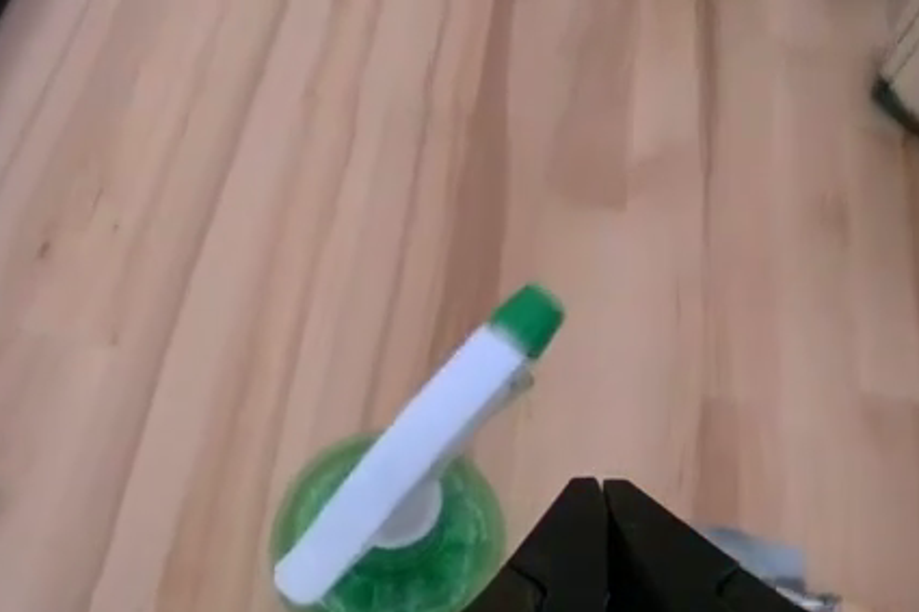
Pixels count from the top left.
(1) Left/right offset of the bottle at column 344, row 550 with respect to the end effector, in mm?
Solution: left by 57
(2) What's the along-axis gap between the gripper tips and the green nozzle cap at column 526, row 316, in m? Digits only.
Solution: 0.069
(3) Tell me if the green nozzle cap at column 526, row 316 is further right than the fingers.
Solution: no
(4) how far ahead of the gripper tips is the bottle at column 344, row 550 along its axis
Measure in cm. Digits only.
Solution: 4.7
